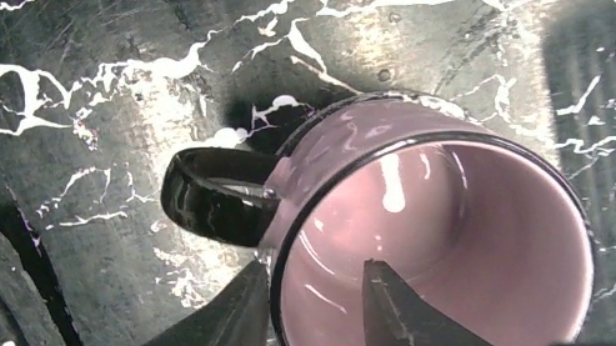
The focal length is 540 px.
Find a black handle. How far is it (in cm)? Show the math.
Location: (228, 215)
Edges: (164, 182), (277, 205)
Size in pixels = √((277 - 164)² + (205 - 182)²) = 115 px
Real size ≈ 3.2 cm
Distance = focal length · real size / size in pixels = 540 · 3.2 / 115 = 15.0 cm
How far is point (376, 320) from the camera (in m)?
0.13
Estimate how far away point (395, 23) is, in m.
0.21
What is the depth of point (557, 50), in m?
0.22
